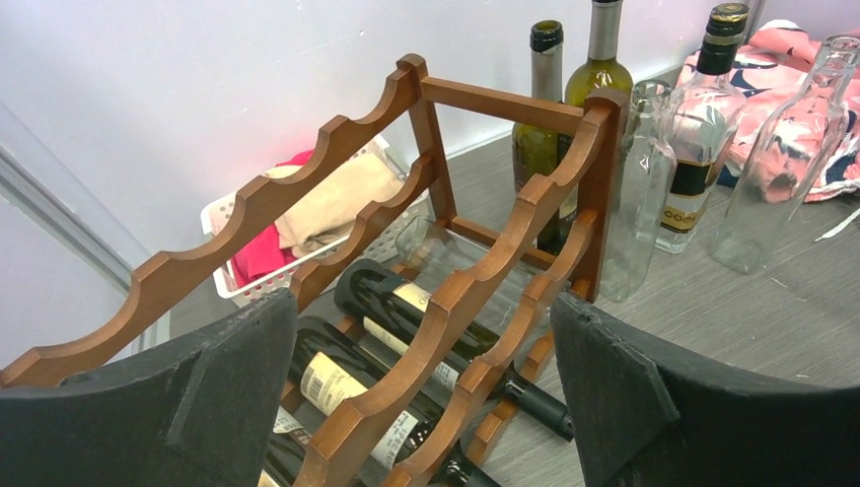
**Question:** To the gripper's fingertips, which is closer: the pale printed label at pixel (330, 386) or the rack at pixel (168, 276)?
**Answer:** The rack.

**Question:** Which horizontal direction in the frame leads the rack at pixel (168, 276) to the dark green wine bottle at pixel (535, 141)?
**Answer:** Right.

**Question:** Considering only the image's vertical axis, to reach the pale printed label at pixel (330, 386), which way does the dark green wine bottle at pixel (535, 141) need to move?
**Answer:** Down.

